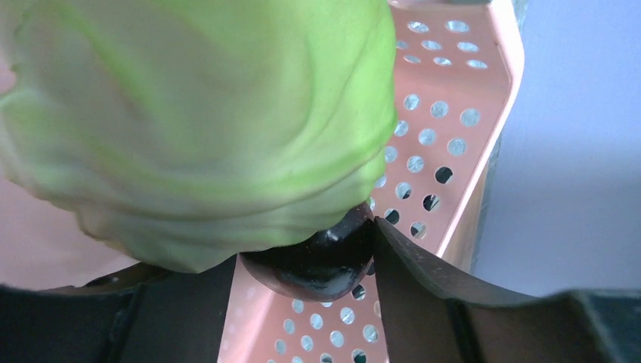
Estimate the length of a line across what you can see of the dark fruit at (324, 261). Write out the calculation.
Actual size: about 4.7 cm
Edges: (266, 285), (372, 242)
Size in pixels = sqrt((372 - 266)^2 + (285 - 242)^2) = 114 px
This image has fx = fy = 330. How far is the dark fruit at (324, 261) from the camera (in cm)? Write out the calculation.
Distance from the camera = focal length * actual size / size in pixels = 330 * 4.7 / 114 = 13.6 cm
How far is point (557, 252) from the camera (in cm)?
48.8
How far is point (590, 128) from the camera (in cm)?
36.0
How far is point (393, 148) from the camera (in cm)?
17.2
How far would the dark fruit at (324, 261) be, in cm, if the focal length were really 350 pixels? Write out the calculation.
Distance from the camera = focal length * actual size / size in pixels = 350 * 4.7 / 114 = 14.4 cm
